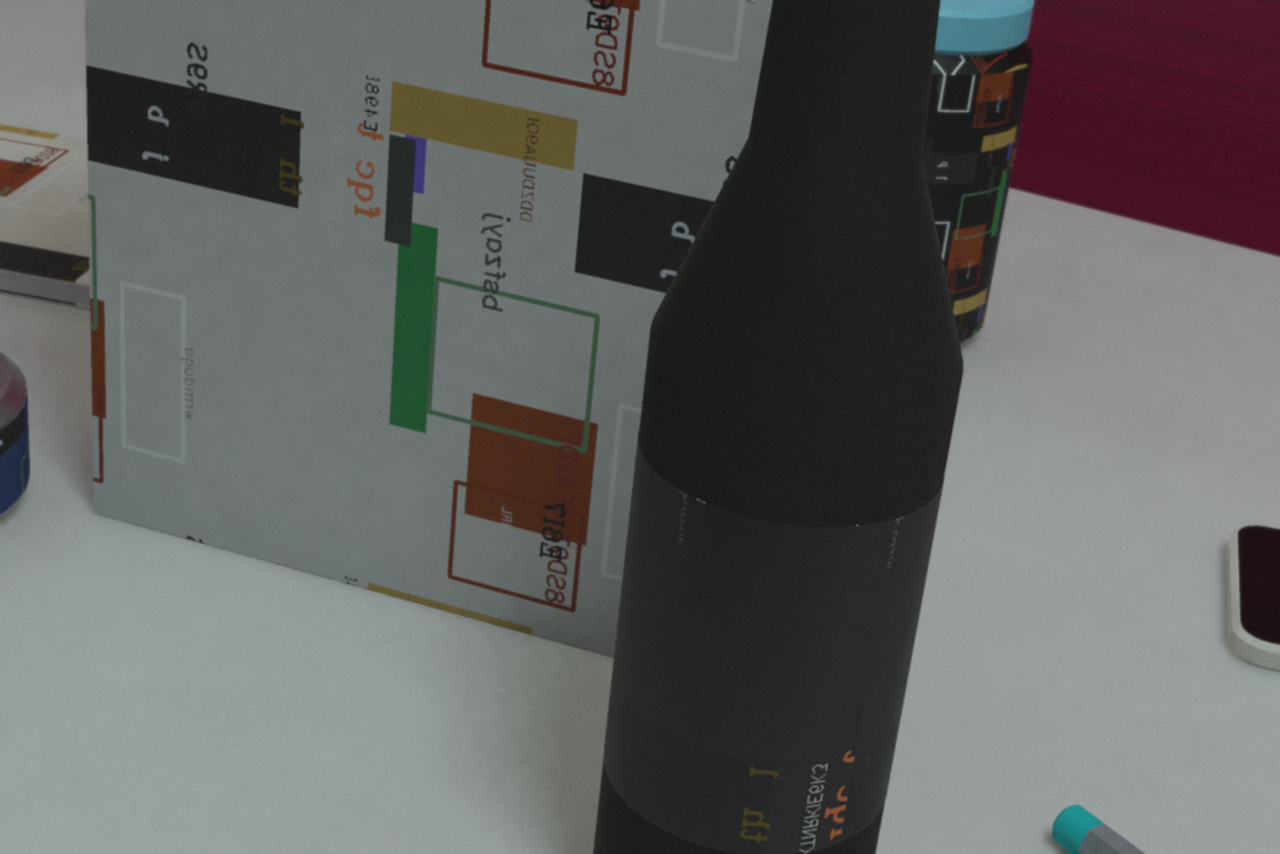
Please tell me the depth of point (983,42) as seen from the camera. Tell me briefly.
Answer:
From the viewpoint of this photo, point (983,42) is 0.700 m away.
Please tell me the depth of point (834,736) as seen from the camera. Tell me briefly.
Answer:
From the viewpoint of this photo, point (834,736) is 0.420 m away.
Please tell me the depth of point (222,836) as seen from the camera. Tell me briefly.
Answer:
From the viewpoint of this photo, point (222,836) is 0.482 m away.
Please tell me the depth of point (1122,851) as seen from the camera. Tell me briefly.
Answer:
From the viewpoint of this photo, point (1122,851) is 0.493 m away.
Please tell me the depth of point (304,99) as seen from the camera. Tell me briefly.
Answer:
From the viewpoint of this photo, point (304,99) is 0.526 m away.
Please tell me the depth of point (135,158) as seen from the camera. Tell me briefly.
Answer:
From the viewpoint of this photo, point (135,158) is 0.549 m away.
